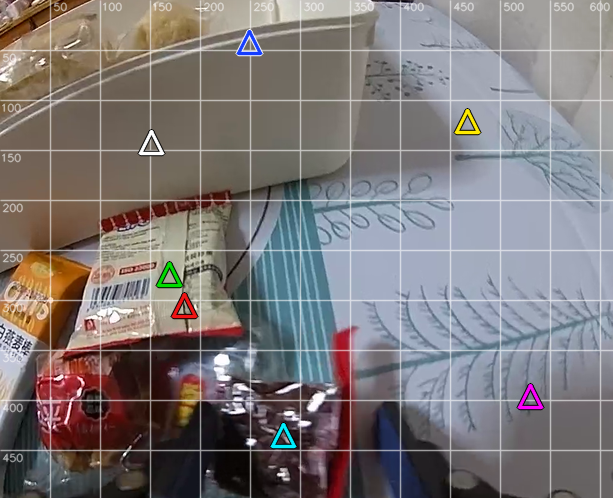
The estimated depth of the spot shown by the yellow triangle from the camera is 22.1 centimeters.
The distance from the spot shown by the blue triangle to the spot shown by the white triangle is 5.7 centimeters.
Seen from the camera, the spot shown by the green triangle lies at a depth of 13.5 centimeters.
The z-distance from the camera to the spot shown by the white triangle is 13.7 centimeters.
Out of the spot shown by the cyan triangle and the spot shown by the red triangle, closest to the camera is the spot shown by the cyan triangle.
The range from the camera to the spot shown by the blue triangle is 11.2 centimeters.
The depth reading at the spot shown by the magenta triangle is 11.9 centimeters.
